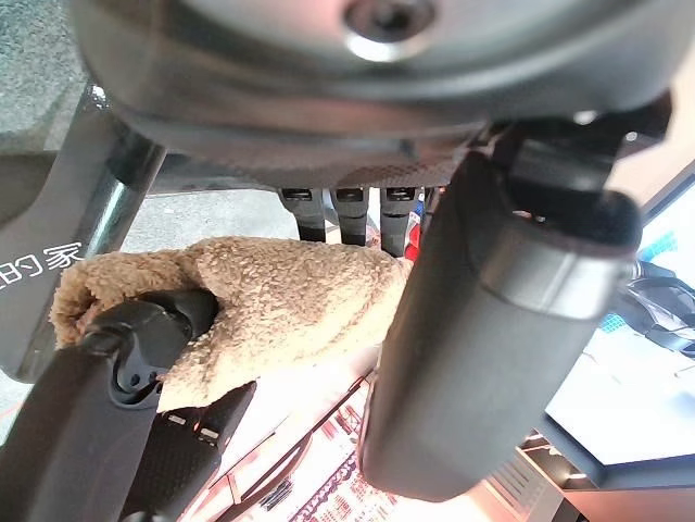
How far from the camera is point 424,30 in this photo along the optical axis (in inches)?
1.80

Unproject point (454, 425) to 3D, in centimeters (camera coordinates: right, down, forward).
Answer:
(2.0, 3.4, 7.3)

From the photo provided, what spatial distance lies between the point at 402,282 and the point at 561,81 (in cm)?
8.5

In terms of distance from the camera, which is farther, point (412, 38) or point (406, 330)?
point (406, 330)

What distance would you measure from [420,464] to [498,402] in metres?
0.03

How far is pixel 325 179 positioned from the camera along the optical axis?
0.265 feet

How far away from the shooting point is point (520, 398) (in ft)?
0.23

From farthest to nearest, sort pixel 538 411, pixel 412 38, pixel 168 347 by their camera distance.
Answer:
pixel 168 347 > pixel 538 411 > pixel 412 38

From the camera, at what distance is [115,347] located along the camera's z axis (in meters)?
0.09

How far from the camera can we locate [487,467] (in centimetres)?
7.9

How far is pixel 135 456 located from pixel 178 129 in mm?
94

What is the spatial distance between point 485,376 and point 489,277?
0.02 meters

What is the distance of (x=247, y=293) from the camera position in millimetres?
98

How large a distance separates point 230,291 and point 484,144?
78 millimetres

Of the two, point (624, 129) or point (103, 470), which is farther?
point (103, 470)

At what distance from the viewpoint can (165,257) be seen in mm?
102

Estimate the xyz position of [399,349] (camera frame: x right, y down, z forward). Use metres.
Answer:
(0.008, 0.018, 0.077)

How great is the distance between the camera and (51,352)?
34.0cm

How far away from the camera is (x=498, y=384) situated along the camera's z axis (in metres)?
0.07

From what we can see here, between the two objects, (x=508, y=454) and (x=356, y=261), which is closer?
(x=508, y=454)

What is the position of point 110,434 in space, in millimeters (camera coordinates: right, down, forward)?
(-70, 44, 90)

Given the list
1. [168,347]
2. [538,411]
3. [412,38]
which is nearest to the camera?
[412,38]
